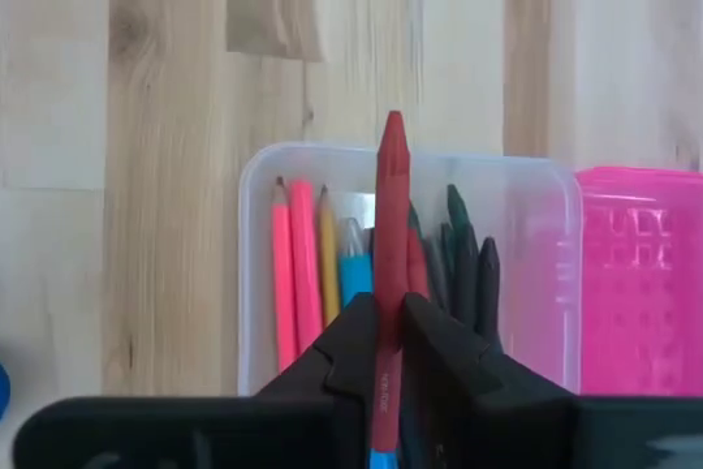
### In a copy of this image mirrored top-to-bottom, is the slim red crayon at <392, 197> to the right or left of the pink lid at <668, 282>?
Left

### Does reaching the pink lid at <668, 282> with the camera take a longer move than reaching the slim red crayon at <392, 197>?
Yes

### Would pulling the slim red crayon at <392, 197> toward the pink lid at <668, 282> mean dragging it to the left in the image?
No

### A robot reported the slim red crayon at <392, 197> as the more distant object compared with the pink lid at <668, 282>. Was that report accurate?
No

